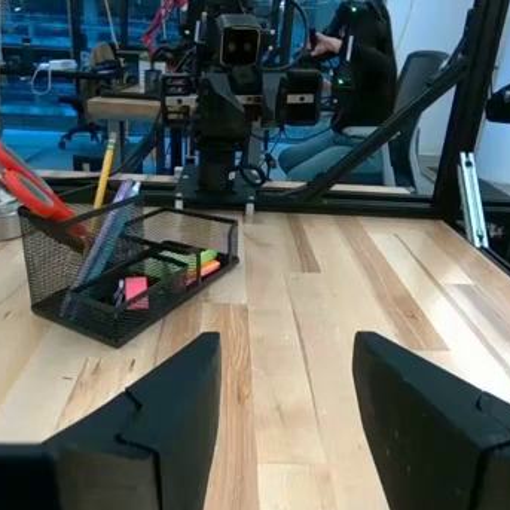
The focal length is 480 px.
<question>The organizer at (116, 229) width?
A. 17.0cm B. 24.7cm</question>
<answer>A. 17.0cm</answer>
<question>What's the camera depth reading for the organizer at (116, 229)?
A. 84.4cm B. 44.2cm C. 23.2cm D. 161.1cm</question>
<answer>B. 44.2cm</answer>
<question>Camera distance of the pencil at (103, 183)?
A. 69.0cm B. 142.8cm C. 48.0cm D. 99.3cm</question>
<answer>C. 48.0cm</answer>
